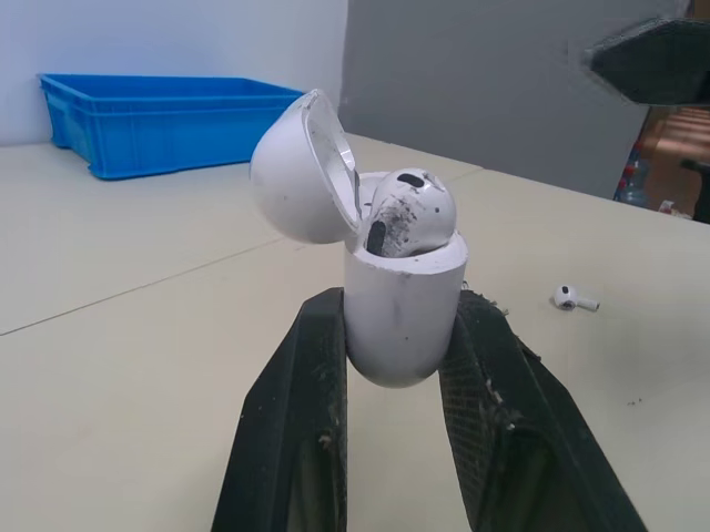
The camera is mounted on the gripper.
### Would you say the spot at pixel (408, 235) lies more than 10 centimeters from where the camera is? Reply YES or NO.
NO.

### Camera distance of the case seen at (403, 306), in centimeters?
Around 6.9 centimeters.

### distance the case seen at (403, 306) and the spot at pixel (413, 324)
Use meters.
Best guess: 0.004 meters.

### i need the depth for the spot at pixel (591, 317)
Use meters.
It's about 0.291 meters away.

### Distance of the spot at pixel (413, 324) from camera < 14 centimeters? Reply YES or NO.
YES.

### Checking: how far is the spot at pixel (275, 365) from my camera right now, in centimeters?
Around 6.6 centimeters.

